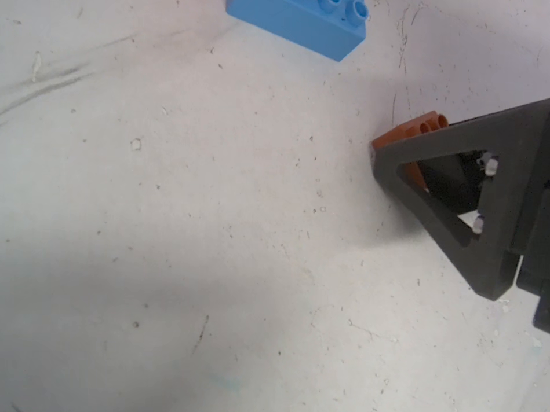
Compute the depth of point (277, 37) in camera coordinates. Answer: 0.189 meters.
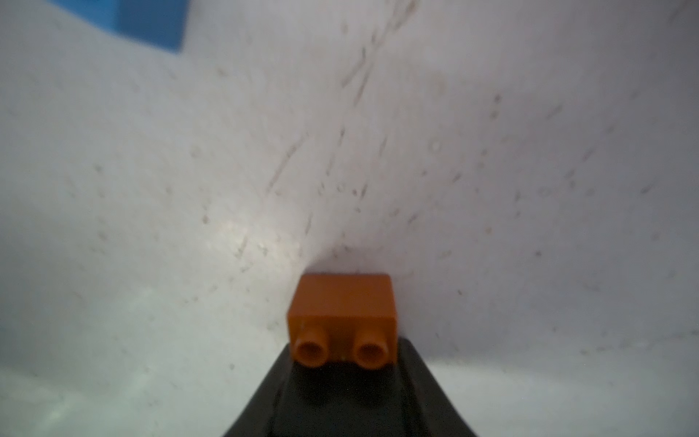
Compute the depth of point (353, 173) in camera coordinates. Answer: 0.075 meters.
